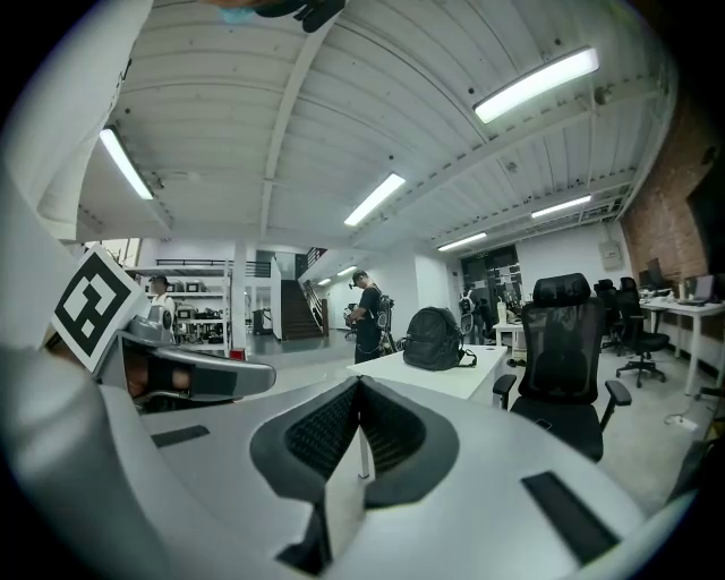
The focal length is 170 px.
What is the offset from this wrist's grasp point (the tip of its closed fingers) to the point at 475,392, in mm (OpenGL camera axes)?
(406, -294, -383)

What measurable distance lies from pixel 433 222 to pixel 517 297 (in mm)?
2535

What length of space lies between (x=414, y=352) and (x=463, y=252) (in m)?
4.967

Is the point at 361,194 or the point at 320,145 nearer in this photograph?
the point at 320,145

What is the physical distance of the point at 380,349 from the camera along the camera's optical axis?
6.664 feet

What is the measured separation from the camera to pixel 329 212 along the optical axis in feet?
9.602

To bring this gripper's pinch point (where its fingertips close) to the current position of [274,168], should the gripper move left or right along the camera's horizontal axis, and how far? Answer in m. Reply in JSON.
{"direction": "left", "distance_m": 0.959}

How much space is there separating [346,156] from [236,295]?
284.7 centimetres

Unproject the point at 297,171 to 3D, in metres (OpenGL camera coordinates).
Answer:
(-0.832, 1.583, -1.867)

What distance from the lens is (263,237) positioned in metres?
3.091

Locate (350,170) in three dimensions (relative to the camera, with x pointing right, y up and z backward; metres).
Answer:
(-0.146, 1.622, -1.966)

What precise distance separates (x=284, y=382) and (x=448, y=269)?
4.928 metres

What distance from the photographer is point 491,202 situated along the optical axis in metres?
2.552

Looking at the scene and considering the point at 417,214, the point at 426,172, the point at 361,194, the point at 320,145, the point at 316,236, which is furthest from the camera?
the point at 316,236

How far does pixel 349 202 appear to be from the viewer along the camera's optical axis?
2.559 m

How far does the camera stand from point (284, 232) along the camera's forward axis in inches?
131.25

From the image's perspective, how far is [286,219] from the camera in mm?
2984

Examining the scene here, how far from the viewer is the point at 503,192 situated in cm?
220.4

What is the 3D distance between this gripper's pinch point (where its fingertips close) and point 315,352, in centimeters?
381.3

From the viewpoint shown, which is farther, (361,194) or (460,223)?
(460,223)

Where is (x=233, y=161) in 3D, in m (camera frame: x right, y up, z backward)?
(-1.503, 1.560, -1.433)

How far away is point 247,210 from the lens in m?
2.475

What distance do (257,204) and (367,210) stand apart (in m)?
1.824

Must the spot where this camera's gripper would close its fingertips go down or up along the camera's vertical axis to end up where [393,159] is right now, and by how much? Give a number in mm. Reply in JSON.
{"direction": "up", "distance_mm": 1730}

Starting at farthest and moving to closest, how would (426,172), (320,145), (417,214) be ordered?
(417,214)
(426,172)
(320,145)

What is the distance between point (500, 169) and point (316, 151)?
251.1 centimetres
